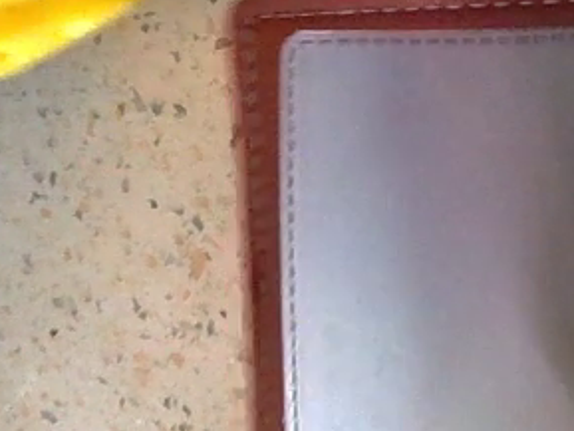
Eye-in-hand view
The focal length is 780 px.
Are the camera and the card holder seen at (459,296) less than 0.07 meters apart? Yes or no? No
checking depth order, the surface at (159,251) or the surface at (495,34) nearer the camera? Answer in a sentence. The surface at (495,34) is closer to the camera.
How far is the surface at (457,249) from me, looking through this camera, in m? No need to be exact. Tell me briefly. Approximately 0.10 meters.
I need to know: is the surface at (16,161) over 0.4 meters from the camera? Yes or no? No
What is the true 3D distance from the surface at (16,161) to the surface at (457,249), in m? No need to be exact. Tell me briefly. 0.09 meters or so.
